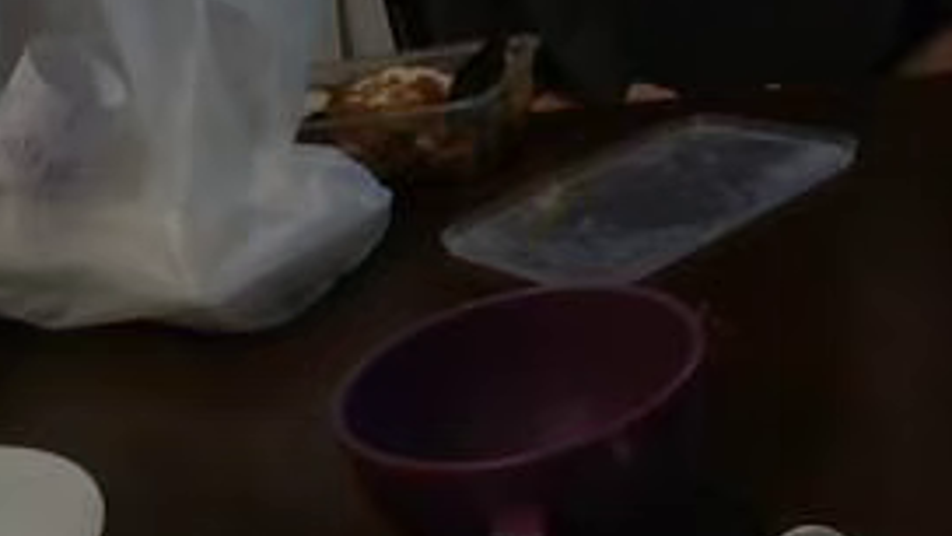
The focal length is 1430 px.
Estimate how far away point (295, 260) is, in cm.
57.2
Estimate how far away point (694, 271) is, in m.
0.555
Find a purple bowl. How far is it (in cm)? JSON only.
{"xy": [526, 422], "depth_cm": 39.9}
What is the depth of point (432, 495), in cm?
32.3
